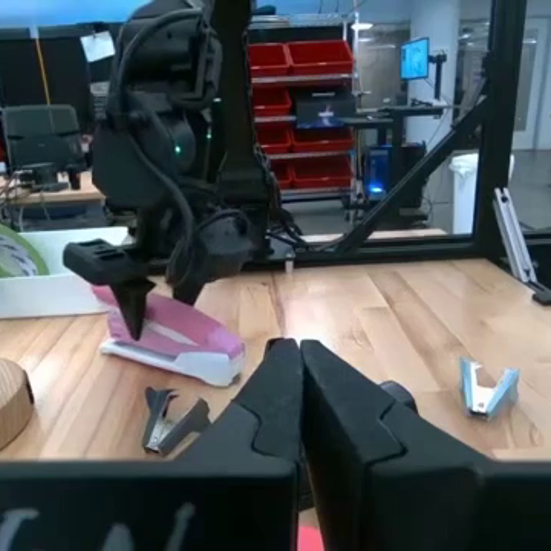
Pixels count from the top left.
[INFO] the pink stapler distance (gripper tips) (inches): 14.3
